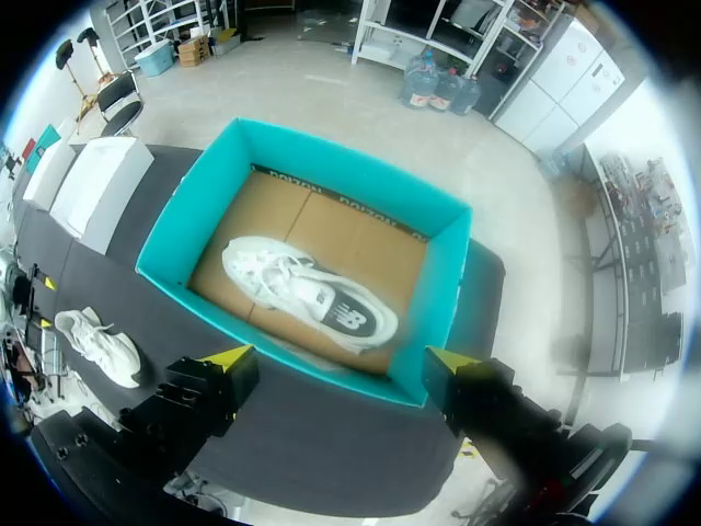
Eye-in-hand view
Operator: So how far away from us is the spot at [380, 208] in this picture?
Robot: 408 mm
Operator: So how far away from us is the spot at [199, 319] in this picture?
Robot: 354 mm
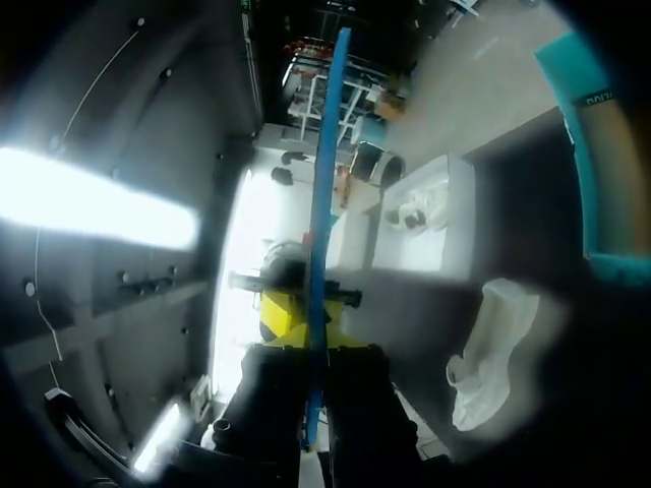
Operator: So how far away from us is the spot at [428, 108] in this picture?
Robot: 1864 mm
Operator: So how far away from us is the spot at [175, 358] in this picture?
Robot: 3612 mm
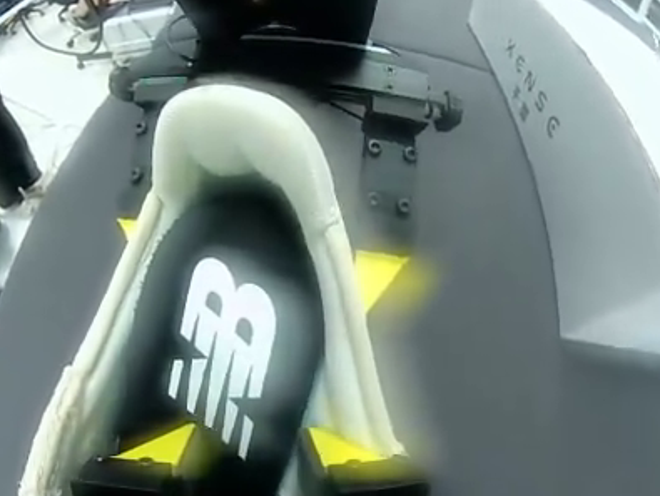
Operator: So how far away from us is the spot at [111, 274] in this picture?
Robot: 178 mm
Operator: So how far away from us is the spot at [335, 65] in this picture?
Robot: 120 mm
